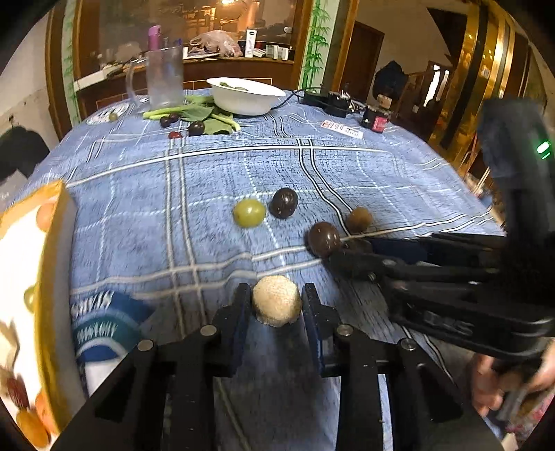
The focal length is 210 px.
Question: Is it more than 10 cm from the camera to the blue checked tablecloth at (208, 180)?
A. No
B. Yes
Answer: B.

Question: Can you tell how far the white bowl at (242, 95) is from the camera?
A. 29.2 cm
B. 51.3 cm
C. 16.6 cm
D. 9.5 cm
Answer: A.

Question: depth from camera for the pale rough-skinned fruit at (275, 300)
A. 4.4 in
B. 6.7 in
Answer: A.

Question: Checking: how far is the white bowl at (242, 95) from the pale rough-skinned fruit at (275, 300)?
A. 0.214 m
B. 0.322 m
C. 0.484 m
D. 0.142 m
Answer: B.

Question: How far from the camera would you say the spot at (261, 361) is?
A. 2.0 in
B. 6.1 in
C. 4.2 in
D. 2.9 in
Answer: C.

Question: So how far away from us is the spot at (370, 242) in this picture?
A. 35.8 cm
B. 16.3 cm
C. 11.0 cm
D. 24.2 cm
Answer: B.

